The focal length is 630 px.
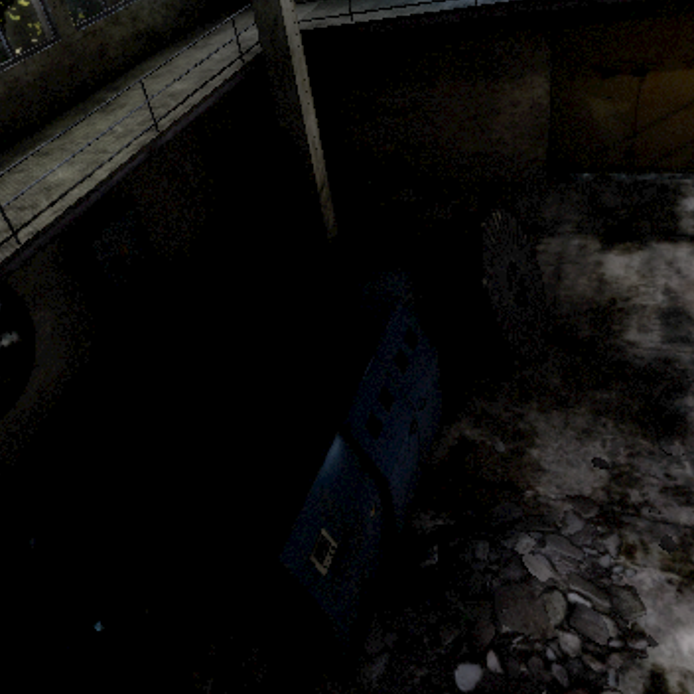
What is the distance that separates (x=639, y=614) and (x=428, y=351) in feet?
10.9

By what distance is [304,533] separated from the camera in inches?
227

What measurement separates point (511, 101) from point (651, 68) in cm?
223

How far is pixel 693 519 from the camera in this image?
7332 millimetres

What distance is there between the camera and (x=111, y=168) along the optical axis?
6775 millimetres

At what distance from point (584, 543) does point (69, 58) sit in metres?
9.42

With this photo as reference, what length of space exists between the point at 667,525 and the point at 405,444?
2.75 metres

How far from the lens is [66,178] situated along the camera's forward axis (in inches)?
268

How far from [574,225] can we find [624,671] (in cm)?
757

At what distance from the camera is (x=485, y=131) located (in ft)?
41.8

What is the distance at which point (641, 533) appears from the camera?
7.27m

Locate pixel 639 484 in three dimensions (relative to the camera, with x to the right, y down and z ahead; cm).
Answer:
(311, 146, 771)

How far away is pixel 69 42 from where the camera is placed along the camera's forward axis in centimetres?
882

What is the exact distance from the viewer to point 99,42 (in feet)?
30.8

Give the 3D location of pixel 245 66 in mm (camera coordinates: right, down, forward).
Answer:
(-1576, -4222, 9041)

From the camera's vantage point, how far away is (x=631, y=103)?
12.0 m

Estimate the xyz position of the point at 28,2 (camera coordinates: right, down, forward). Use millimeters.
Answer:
(-6975, -7536, 12363)
